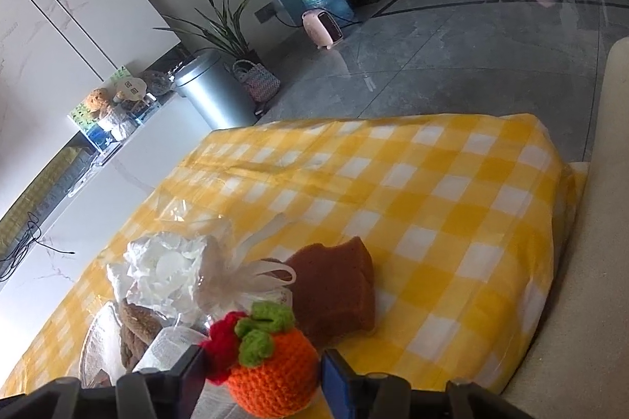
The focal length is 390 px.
[request] Which side of the red tuft at <220, 345> needs a block so the brown spongy block at <334, 289> can't slide sideways into it, right or left, from the camera's view?
[reply] Right.
[request] If you edit the photo so the brown spongy block at <334, 289> and the red tuft at <220, 345> trade places, would the brown spongy block at <334, 289> then be on the left or right of the red tuft at <220, 345>?
[reply] Left.
